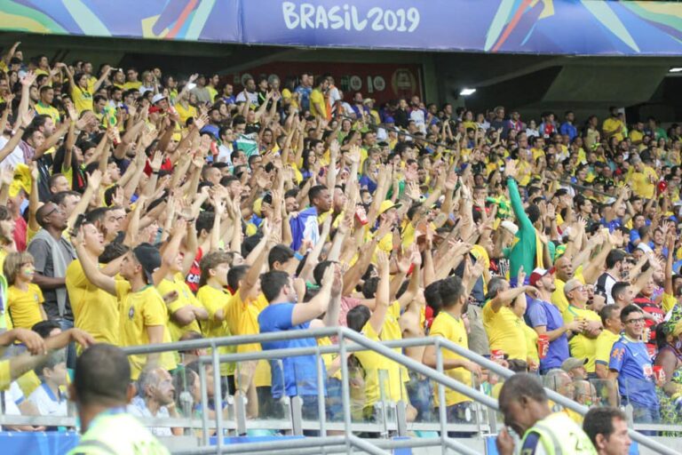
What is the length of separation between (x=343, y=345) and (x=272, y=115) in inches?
785

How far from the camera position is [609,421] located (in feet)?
32.1

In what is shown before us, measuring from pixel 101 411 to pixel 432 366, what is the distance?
21.4 ft

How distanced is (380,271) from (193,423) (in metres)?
4.07

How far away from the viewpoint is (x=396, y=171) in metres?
28.4

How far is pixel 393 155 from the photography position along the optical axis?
31.3 metres

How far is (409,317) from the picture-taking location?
15647mm

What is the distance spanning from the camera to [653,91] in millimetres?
45263

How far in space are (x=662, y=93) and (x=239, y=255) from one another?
1407 inches

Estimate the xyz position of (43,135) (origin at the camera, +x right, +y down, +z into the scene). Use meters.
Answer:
(-2.78, -0.86, 20.29)

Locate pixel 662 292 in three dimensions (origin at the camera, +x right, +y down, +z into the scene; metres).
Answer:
(3.66, 0.74, 24.66)

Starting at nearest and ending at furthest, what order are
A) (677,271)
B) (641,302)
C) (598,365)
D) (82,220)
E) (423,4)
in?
(82,220) → (598,365) → (641,302) → (677,271) → (423,4)

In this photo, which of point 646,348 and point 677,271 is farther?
point 677,271

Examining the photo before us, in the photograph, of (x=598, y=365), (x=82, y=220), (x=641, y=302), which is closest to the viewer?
(x=82, y=220)

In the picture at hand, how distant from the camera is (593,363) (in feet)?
61.0

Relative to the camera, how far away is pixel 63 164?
67.0 ft

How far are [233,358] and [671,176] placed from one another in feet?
85.0

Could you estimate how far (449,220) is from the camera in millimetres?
25077

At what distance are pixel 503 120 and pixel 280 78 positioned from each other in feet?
15.3

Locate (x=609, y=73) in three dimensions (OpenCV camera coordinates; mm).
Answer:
(5499, -3154, 44405)

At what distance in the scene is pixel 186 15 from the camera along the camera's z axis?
3179 cm

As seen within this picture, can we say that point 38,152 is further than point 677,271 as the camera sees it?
No
